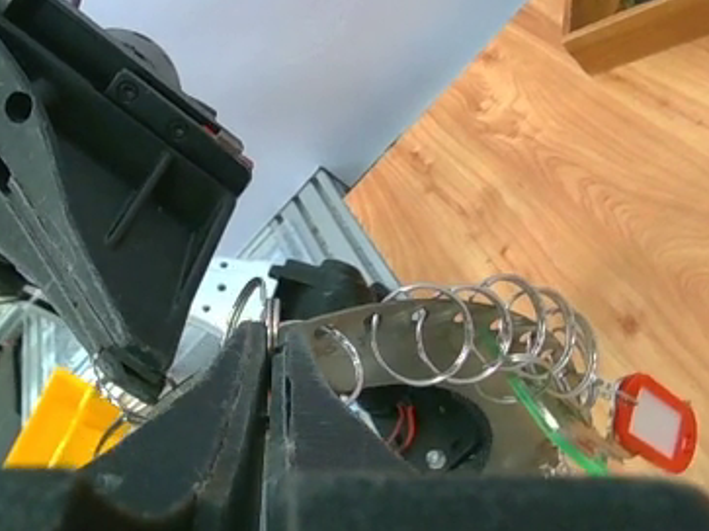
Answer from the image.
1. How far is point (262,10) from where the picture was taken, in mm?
738 millimetres.
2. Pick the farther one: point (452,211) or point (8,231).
Point (452,211).
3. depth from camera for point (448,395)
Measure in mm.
582 millimetres.
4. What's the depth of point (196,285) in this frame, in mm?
189 millimetres.
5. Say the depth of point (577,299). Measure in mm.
556 millimetres.
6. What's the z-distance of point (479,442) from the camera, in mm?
555 millimetres.
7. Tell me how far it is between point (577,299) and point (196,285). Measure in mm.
418 millimetres.
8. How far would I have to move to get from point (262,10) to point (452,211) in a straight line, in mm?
274 millimetres.
